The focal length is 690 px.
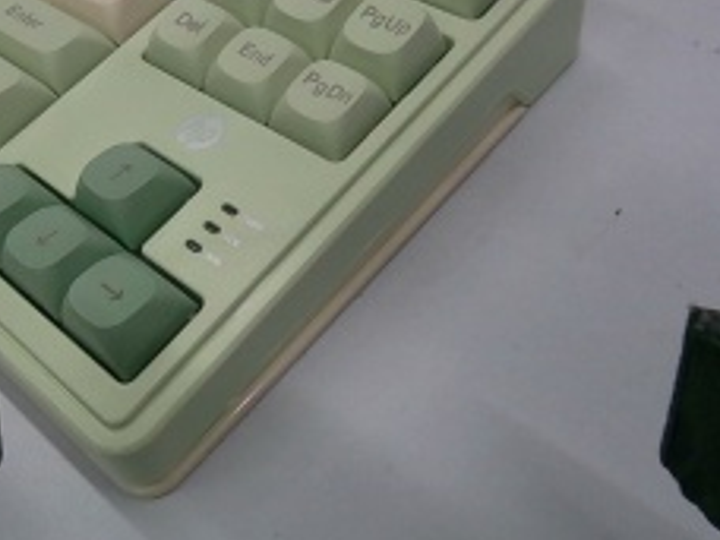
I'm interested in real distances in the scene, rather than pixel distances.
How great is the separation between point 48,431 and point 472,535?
0.264 ft

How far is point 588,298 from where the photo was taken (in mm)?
145

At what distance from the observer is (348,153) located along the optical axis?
133 millimetres

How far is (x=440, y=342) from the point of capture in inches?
5.49

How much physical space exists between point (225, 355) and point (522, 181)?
83 mm

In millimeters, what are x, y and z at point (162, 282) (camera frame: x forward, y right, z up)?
(115, -34, -2)

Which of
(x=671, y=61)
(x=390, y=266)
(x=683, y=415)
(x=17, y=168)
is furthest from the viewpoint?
(x=671, y=61)

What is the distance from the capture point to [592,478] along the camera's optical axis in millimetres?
124

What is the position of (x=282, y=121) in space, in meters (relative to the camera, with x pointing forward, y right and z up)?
(0.135, -0.016, 0.029)

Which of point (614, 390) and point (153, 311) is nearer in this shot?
point (153, 311)

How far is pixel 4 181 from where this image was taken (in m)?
0.126

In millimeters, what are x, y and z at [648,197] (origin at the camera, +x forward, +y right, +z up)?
(159, 62, 16)

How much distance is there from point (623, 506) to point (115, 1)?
0.146 metres

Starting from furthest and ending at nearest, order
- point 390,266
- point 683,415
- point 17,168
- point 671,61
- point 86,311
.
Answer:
point 671,61, point 390,266, point 17,168, point 86,311, point 683,415

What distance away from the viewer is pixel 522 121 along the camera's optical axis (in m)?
0.173

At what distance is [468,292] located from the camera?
14.6cm

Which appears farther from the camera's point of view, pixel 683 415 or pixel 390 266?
pixel 390 266

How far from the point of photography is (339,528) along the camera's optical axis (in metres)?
0.119

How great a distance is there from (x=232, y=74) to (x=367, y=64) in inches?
1.08

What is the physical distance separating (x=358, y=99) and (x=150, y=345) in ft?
0.200

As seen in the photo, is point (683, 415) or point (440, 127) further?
point (440, 127)

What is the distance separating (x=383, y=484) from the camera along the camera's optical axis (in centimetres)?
12.4

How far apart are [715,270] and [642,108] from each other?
0.047m
